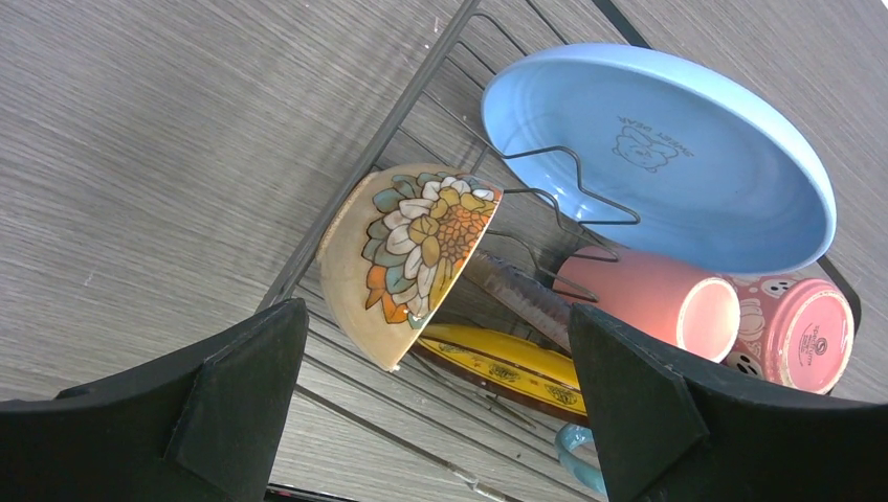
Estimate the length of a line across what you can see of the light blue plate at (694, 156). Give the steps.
Physical size ≈ 17.5 cm
Edges: (490, 84), (835, 226)
Size in pixels = √((835 - 490)² + (226 - 84)²) = 373 px
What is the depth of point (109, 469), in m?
0.061
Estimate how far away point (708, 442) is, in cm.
7.0
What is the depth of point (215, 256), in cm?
27.4
